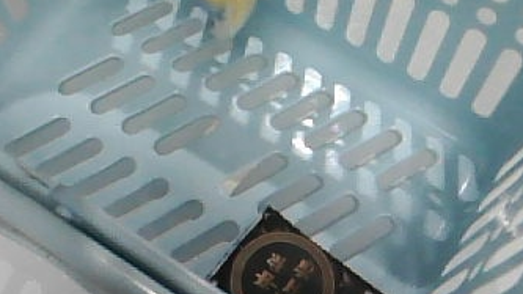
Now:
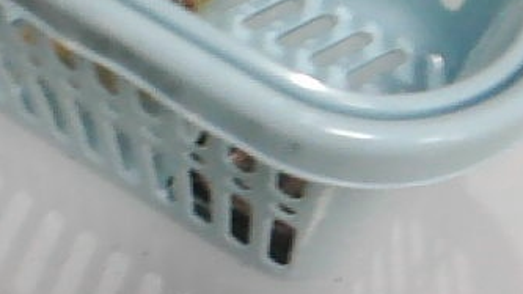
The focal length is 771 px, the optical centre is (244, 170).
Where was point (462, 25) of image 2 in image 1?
[491, 130]
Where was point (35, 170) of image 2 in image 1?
[70, 283]
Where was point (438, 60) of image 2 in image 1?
[470, 163]
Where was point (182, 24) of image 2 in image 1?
out of view
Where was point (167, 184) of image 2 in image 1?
out of view
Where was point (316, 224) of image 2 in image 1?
out of view
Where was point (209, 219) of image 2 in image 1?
out of view
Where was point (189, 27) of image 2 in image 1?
out of view
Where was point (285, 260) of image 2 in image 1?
out of view
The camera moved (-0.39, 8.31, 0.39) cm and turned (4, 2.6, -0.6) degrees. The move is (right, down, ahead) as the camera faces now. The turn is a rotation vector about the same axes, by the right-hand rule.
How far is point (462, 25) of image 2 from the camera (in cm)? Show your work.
Match in image 1: (491, 130)
Lens distortion: small
With the camera's turn undone = (491, 130) rotated by (-4, -2.6, 0.6) degrees = (453, 186)
Shift in y = 186 - 25 = 161 px
Pixels from centre = 186 - 170 = 16 px
Depth = (focal length * move down - pixels from centre * move ahead) / shift = (771 * 8.31 - 16 * 0.39) / 161 = (6407.01 - 6.24) / 161 = 6400.77 / 161 = 39.8 cm
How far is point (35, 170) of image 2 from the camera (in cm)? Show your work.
Match in image 1: (70, 283)
Lens distortion: small
With the camera's turn undone = (70, 283) rotated by (-4, -2.6, 0.6) degrees = (29, 338)
Shift in y = 338 - 170 = 168 px
Pixels from centre = 338 - 170 = 168 px
Depth = (focal length * move down - pixels from centre * move ahead) / shift = (771 * 8.31 - 168 * 0.39) / 168 = (6407.01 - 65.52) / 168 = 6341.49 / 168 = 37.7 cm
